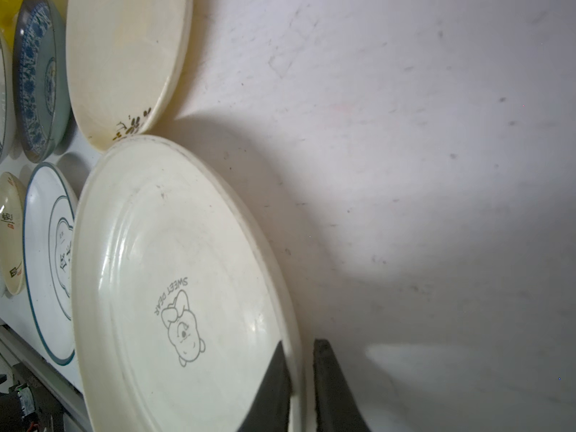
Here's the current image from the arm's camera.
the surface at (233,250) compared to the surface at (340,140), nearer: The surface at (340,140).
the surface at (345,220) camera depth: 9 centimeters.
the surface at (360,174) camera depth: 9 centimeters.
Euclidean the surface at (472,173)–the surface at (444,330): 5 centimeters.
viewer distance to the surface at (444,330): 8 centimeters.
the surface at (472,173) depth (from camera): 7 centimeters.
the surface at (345,220) to the surface at (340,140) dist: 3 centimeters.
Euclidean distance the surface at (360,174) to the surface at (43,278): 38 centimeters.
